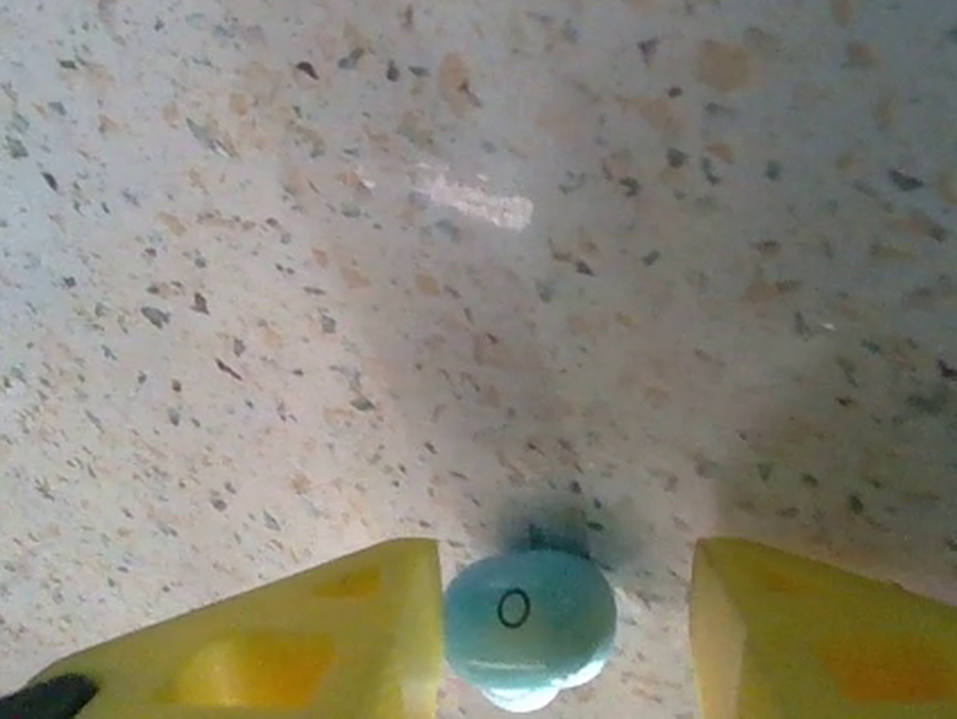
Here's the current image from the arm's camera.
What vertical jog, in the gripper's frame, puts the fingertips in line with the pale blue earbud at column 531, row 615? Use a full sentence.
For the arm to point straight at the pale blue earbud at column 531, row 615, its up/down shift in the gripper's own frame is 0.3 in down.

